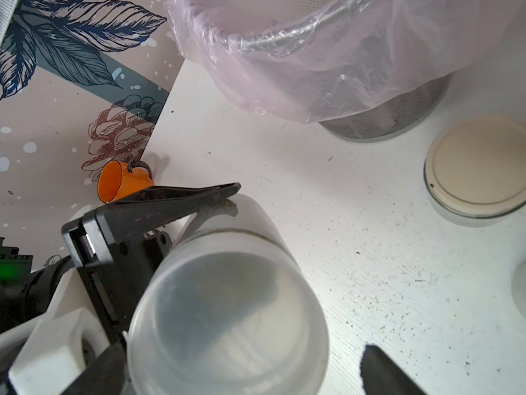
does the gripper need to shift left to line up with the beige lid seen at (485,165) no
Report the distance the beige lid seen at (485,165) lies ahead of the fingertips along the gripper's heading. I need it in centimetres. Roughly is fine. 17cm in the pointing direction.
